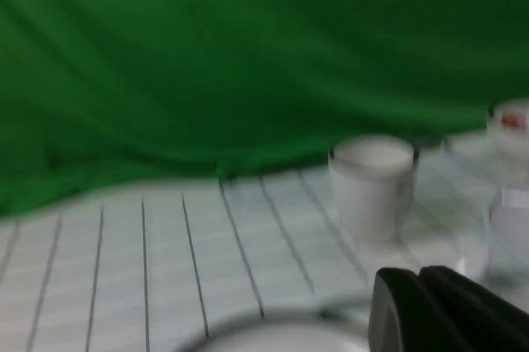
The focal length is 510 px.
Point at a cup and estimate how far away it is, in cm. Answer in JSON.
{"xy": [373, 160], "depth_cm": 46.0}
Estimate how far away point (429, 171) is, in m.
0.563
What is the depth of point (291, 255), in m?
0.456
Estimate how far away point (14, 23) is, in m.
0.587
